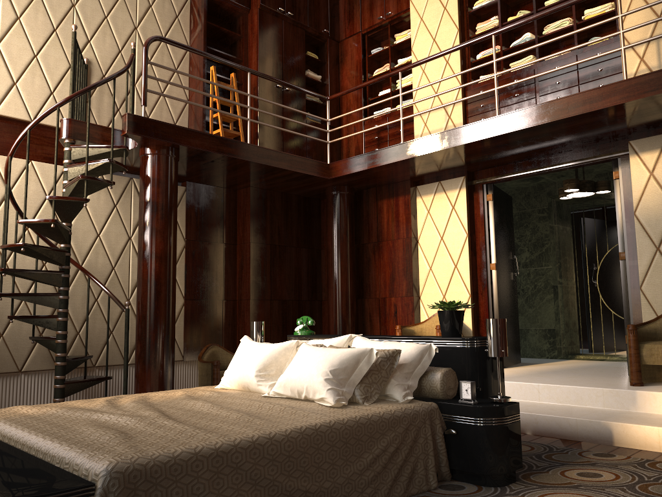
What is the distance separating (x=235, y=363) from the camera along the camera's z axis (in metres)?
3.15

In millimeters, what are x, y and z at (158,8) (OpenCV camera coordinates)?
(-1776, -2466, 5887)

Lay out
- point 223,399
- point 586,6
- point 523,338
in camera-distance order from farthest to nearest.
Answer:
1. point 523,338
2. point 586,6
3. point 223,399

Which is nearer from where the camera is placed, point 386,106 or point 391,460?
point 391,460

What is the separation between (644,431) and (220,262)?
13.8 ft

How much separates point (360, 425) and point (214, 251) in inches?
160

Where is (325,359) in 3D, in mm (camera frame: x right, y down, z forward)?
(-26, 523, 2702)

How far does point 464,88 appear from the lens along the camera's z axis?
5.79 metres

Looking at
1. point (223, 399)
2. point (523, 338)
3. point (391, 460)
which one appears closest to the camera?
point (391, 460)

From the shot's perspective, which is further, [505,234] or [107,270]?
[505,234]

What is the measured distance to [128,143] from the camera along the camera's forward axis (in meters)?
4.83

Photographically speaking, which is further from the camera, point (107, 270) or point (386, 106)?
point (386, 106)

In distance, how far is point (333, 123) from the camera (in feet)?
22.7

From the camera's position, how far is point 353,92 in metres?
6.89

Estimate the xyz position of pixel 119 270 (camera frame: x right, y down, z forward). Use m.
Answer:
(-1.97, 0.21, 5.33)

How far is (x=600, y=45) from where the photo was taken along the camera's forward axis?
16.0 ft

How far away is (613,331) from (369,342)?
14.4ft

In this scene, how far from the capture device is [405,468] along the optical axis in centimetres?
247

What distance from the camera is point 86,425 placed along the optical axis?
2.17m

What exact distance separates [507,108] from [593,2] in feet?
3.91

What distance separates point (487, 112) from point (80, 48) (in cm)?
388

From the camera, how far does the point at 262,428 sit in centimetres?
207

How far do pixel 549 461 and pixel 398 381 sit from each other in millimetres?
989
